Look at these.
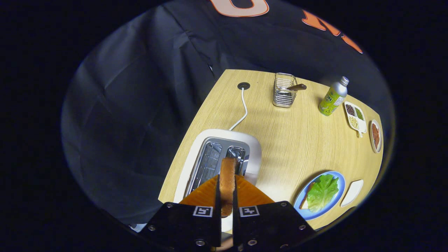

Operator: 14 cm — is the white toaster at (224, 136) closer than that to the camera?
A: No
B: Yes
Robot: A
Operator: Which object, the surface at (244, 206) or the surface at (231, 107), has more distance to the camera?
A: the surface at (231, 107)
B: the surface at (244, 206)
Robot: A
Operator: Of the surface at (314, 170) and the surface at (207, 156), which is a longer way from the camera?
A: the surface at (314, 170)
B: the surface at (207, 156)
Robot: A
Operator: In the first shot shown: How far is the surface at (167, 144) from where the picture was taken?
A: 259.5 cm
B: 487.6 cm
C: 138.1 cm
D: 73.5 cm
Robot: D
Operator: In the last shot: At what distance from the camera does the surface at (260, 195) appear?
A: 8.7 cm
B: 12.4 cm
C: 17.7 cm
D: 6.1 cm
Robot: A
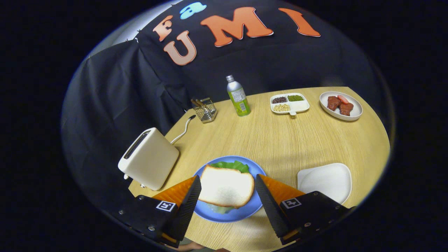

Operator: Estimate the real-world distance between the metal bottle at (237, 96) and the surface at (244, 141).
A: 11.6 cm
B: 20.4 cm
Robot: B
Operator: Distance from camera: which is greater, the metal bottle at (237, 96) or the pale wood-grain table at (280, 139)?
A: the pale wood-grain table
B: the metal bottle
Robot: B
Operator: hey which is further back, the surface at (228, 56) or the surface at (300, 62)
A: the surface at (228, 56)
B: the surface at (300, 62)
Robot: A
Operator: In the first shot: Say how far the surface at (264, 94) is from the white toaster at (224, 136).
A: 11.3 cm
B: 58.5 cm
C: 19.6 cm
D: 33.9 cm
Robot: D
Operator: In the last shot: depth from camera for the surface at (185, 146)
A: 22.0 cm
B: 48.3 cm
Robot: B
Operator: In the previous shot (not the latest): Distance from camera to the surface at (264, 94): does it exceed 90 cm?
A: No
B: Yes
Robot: A
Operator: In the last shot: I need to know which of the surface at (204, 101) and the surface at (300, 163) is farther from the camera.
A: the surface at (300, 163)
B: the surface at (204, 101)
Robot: B
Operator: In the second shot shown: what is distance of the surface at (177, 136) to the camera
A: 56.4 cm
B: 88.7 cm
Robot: A
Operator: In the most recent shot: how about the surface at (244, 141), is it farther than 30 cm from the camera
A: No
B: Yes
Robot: B
